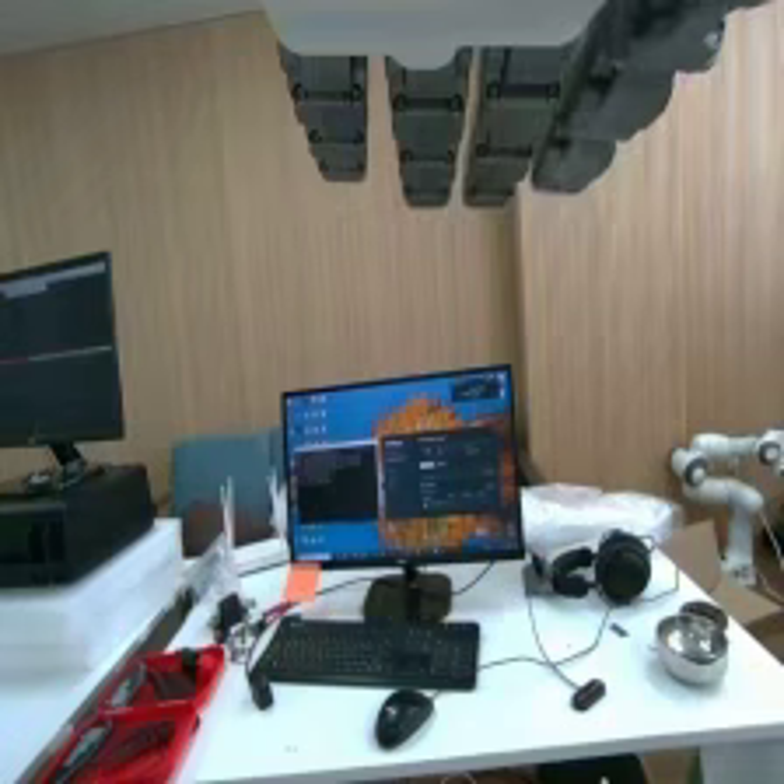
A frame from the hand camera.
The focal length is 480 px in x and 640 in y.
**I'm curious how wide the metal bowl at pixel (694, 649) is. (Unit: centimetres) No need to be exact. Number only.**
10

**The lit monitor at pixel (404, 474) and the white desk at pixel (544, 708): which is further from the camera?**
lit monitor

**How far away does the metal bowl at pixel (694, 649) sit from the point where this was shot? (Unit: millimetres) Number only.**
802

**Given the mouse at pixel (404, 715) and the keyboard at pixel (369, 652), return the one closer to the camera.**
mouse

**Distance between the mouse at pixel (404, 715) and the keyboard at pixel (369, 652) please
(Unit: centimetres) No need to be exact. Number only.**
19

